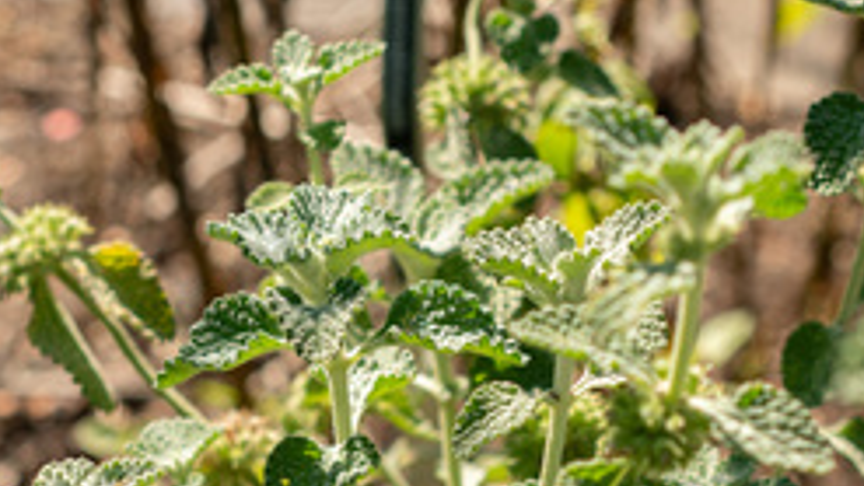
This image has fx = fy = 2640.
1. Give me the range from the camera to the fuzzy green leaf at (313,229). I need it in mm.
662
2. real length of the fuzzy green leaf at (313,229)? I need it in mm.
46
